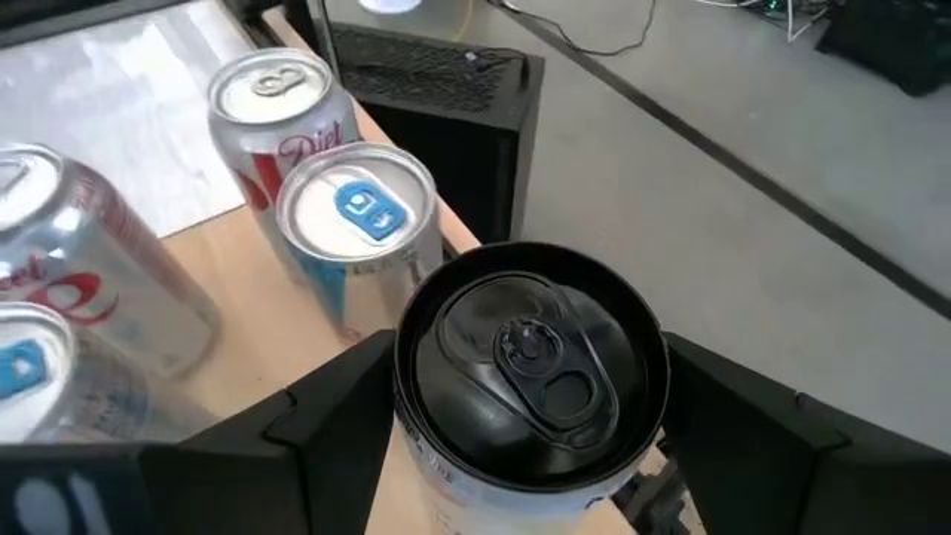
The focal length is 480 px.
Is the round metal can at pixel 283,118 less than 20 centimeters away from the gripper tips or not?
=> Yep
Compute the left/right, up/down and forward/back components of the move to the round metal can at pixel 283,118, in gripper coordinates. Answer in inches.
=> Left: 3.7 inches / up: 1.7 inches / forward: 4.7 inches
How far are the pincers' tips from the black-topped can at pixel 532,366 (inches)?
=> About 0.6 inches
